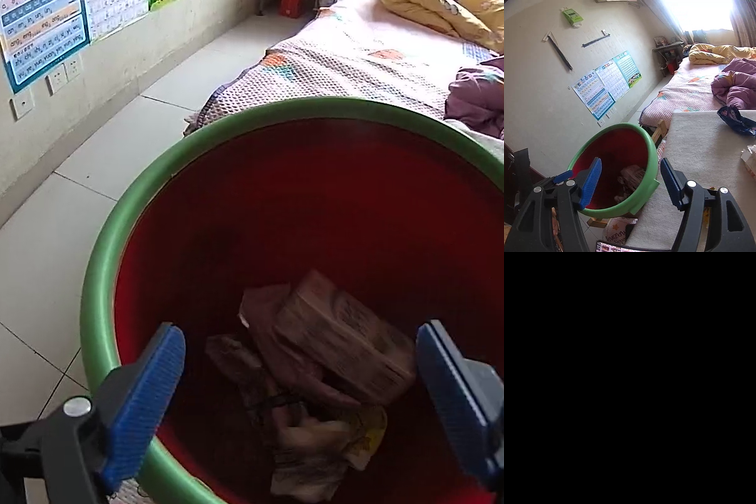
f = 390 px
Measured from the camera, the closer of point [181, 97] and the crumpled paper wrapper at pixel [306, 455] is the crumpled paper wrapper at pixel [306, 455].
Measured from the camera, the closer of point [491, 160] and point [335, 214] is point [491, 160].
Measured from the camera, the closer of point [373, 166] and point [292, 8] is point [373, 166].
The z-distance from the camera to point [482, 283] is 21.1 cm.
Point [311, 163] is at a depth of 23.1 cm.
